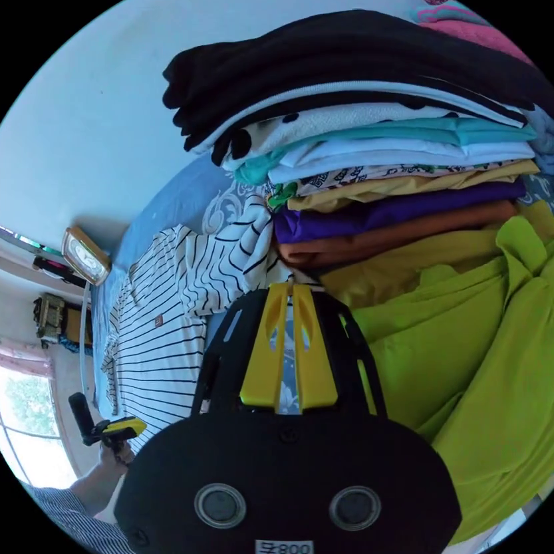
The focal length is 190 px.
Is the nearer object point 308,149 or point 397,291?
point 308,149

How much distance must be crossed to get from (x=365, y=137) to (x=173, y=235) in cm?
62.1

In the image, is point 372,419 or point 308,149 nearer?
point 372,419

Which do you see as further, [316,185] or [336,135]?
[316,185]

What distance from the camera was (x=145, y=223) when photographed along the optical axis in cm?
80.6

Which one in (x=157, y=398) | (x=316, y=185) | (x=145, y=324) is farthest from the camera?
(x=145, y=324)

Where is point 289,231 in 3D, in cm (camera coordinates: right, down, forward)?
(1.7, -6.2, 25.1)

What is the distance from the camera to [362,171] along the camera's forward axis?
0.18m

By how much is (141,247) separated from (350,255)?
894mm

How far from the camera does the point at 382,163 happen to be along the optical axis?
0.539 feet

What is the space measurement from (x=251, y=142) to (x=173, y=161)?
34.01 inches

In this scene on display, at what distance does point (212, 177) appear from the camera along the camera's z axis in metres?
0.58

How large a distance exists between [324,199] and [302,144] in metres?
0.07

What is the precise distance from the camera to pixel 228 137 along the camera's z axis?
0.459 feet

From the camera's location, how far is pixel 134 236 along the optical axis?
2.844 ft

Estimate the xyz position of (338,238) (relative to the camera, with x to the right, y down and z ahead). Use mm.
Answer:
(81, -52, 240)

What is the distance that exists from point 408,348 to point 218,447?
0.625 ft

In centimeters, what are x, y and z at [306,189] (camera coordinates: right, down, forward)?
(3.1, -9.7, 19.5)

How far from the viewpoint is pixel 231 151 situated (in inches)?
6.10

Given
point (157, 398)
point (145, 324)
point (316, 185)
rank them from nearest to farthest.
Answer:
point (316, 185) < point (157, 398) < point (145, 324)

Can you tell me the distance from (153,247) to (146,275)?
113 mm

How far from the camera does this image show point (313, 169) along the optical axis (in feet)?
0.56

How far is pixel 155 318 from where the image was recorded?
529 mm
